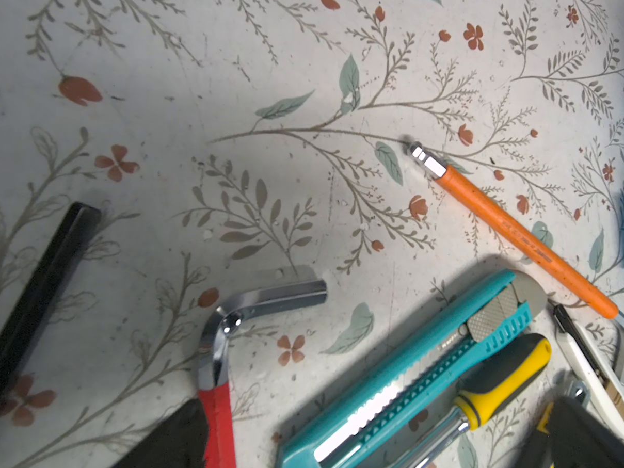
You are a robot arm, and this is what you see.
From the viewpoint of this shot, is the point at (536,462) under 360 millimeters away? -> Yes
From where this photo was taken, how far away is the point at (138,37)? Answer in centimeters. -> 14.6
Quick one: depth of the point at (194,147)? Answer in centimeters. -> 14.8
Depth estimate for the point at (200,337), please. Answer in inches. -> 5.7
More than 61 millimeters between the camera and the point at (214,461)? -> Yes
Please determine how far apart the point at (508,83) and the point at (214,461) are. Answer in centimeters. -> 23.5
